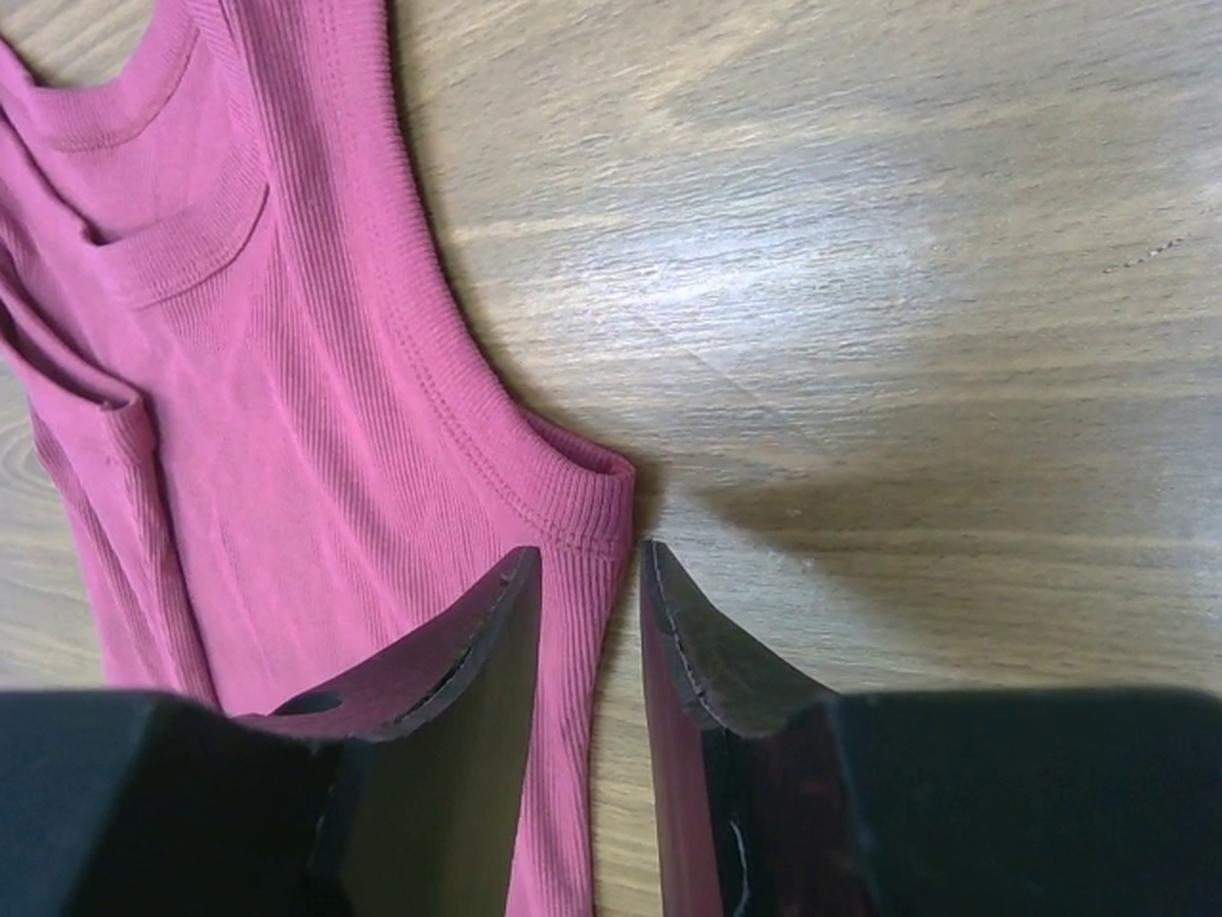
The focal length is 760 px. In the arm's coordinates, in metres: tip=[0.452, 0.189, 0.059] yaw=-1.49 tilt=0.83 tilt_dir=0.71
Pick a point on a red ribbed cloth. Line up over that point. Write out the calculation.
Red ribbed cloth: at (291, 459)
Going straight down, the gripper lands at: (654, 526)
Offset right in the picture ≈ -0.131 m
Offset up in the picture ≈ 0.002 m
Picture right, in the arm's axes = (cos(yaw), sin(yaw)) = (cos(-1.49), sin(-1.49)) = (0.081, -0.997)
Picture up, in the arm's axes = (-sin(yaw), cos(yaw)) = (0.997, 0.081)
Move = offset right · picture right + offset up · picture up = -0.131 · (0.081, -0.997) + 0.002 · (0.997, 0.081) = (-0.009, 0.131) m
Goal = tip + move = (0.452, 0.189) + (-0.009, 0.131) = (0.443, 0.320) m
Distance to move = √((-0.009)² + 0.131²) = 0.131 m
Lined up to begin with (within 0.02 m)? 0.131 ≥ 0.02, so no
